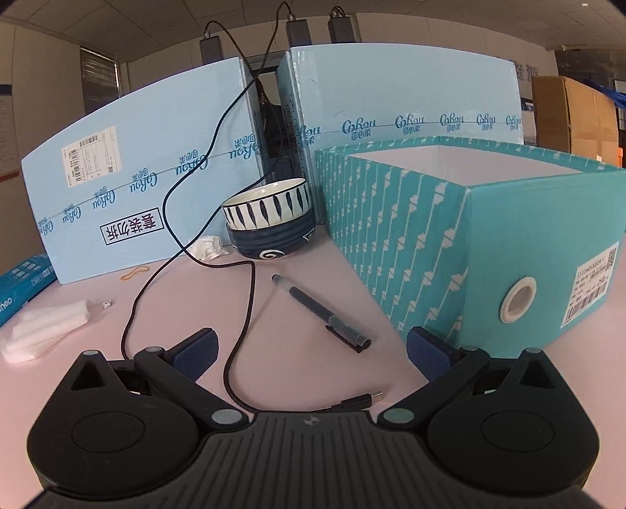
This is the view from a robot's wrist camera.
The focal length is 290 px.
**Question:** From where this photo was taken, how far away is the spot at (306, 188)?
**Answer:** 12.9 inches

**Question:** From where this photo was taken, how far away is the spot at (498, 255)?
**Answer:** 4.0 inches

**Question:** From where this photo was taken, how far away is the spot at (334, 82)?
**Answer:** 13.8 inches

